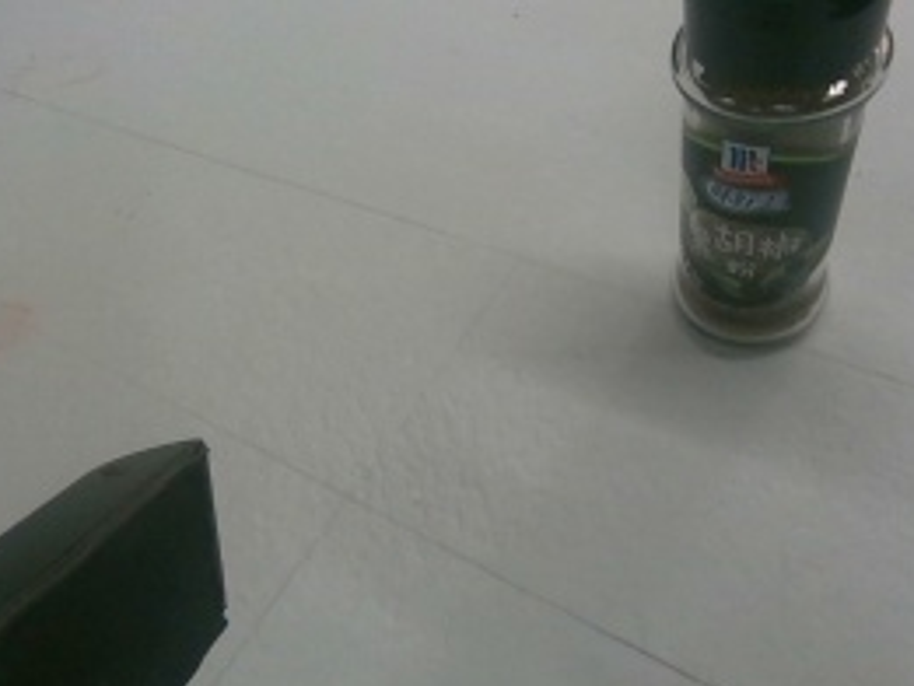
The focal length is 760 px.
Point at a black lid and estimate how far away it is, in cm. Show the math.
Location: (765, 43)
Edge pixels: (688, 45), (877, 45)
Span in pixels = 877 - 688 = 189 px
True span ≈ 3.4 cm
Depth = focal length * true span / span in pixels = 760 * 3.4 / 189 = 13.7 cm
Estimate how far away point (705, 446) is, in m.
0.20
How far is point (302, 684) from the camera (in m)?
0.18
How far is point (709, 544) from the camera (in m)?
0.18
